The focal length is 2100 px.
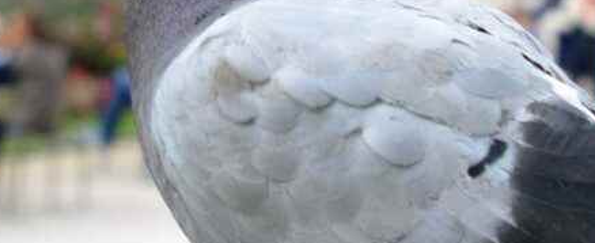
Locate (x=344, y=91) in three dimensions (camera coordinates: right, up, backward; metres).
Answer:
(0.08, 0.05, -3.77)

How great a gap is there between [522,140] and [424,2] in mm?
510

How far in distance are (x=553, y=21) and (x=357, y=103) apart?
68.4 ft

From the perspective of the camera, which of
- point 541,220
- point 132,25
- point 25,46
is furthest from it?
point 25,46

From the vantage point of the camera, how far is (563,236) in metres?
3.60

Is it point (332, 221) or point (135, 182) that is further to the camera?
point (135, 182)

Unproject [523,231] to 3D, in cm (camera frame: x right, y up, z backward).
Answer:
(39, -19, -361)

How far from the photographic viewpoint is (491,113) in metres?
3.72

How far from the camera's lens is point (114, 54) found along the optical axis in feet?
71.0

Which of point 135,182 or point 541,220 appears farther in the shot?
point 135,182

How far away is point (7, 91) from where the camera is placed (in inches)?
647

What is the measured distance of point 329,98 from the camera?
3774 mm

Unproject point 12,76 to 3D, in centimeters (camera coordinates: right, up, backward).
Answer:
(-222, 35, -1647)

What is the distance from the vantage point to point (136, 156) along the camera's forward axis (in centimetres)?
2012

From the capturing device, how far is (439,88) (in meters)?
3.75

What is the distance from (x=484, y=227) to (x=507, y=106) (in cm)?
24

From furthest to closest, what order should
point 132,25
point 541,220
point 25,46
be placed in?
point 25,46 → point 132,25 → point 541,220

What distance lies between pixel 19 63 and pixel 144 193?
2196 millimetres

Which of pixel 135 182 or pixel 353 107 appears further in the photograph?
pixel 135 182

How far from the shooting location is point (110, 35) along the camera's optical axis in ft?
70.8

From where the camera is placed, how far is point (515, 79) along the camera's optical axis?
379 centimetres

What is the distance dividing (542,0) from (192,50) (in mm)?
21797

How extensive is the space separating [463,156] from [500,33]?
1.27 ft
